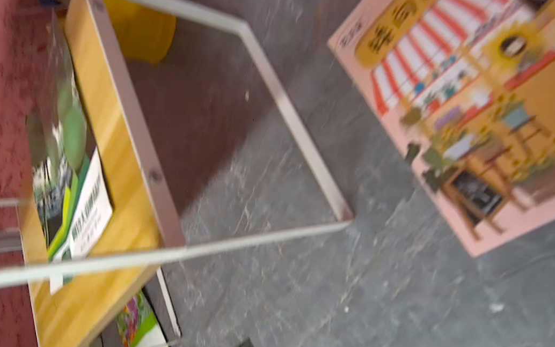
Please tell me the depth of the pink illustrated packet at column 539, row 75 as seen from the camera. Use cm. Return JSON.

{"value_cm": 21.7}

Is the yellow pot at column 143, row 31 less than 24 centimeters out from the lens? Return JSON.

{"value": false}

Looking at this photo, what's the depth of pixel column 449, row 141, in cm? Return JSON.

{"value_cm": 24.3}

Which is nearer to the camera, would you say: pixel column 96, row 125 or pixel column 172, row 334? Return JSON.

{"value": "pixel column 96, row 125"}

